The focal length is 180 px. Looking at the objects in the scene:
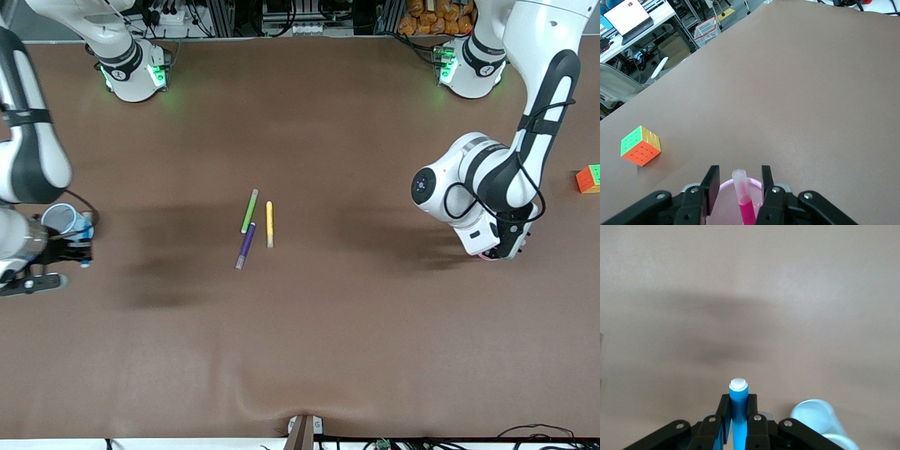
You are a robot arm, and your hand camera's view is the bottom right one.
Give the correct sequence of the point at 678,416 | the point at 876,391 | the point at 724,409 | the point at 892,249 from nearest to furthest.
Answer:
the point at 724,409
the point at 892,249
the point at 876,391
the point at 678,416

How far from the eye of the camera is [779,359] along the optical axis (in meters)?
0.34

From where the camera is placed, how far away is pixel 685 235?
31.1cm

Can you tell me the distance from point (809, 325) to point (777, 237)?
159 millimetres

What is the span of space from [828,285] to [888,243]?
10.9 centimetres

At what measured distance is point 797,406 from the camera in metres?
0.36

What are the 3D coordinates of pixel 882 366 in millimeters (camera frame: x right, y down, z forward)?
(243, 52, 334)

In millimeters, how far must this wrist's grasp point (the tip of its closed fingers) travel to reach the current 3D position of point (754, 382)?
197

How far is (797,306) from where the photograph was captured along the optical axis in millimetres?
322

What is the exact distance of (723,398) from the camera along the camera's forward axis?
0.15 meters

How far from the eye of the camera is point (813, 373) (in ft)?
1.14

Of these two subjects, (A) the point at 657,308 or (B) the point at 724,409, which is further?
(A) the point at 657,308

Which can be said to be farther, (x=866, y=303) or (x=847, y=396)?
(x=847, y=396)

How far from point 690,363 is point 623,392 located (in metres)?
0.17

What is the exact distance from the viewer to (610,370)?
376mm

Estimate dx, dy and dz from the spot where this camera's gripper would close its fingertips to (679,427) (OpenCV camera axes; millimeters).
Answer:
(-32, -7, -57)

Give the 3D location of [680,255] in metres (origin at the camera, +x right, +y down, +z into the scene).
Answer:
(-0.125, -0.147, 0.319)

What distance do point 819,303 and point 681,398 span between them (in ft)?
1.08

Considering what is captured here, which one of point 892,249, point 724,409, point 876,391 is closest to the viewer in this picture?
point 724,409

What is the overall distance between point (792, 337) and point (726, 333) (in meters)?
0.12

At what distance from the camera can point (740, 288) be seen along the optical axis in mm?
323

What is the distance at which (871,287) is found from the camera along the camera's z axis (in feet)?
1.00

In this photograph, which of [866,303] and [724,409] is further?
[866,303]

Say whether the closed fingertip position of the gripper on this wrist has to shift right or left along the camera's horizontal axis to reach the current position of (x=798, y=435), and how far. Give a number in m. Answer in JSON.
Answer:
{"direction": "right", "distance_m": 0.037}

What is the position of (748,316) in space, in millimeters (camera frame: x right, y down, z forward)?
(-5, -40, 332)

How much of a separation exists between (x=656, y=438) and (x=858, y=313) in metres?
0.34

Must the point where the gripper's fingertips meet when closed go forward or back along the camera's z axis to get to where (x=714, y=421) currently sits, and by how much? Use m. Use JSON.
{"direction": "back", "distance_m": 0.049}
